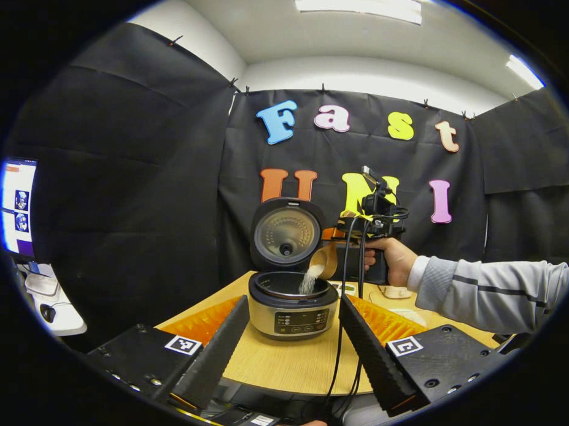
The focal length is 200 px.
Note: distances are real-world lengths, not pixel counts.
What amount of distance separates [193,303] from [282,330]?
76.5 cm

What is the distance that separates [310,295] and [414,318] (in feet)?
1.215

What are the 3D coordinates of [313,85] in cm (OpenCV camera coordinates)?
(18.4, -106.8, 114.3)

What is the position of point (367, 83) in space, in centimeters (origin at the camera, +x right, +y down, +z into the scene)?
(56.6, -106.3, 101.4)

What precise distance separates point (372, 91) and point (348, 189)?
84.4cm

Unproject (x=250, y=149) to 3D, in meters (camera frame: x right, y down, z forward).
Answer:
(-0.207, -0.422, 1.081)

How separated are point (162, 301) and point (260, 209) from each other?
75.0 cm

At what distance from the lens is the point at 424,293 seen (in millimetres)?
229

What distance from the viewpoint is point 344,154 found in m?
1.002

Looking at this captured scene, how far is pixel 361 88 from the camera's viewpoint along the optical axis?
3.349 ft

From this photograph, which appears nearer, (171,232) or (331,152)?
(171,232)

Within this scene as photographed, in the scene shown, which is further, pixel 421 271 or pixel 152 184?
pixel 152 184

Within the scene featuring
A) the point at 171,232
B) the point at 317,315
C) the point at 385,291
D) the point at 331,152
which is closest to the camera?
the point at 317,315

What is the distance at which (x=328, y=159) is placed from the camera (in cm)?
101.6

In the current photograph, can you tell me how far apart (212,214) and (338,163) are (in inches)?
29.80

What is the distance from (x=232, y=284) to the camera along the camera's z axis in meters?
0.747

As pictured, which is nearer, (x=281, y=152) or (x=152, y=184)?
(x=152, y=184)

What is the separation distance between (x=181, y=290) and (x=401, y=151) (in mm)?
1465

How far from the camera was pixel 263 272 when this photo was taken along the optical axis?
0.531 m

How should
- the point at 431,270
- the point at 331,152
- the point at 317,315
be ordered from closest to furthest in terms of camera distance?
the point at 431,270 → the point at 317,315 → the point at 331,152

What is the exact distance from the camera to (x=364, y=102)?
98.1cm

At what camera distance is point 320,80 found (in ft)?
3.724

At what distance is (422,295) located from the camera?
0.231 meters
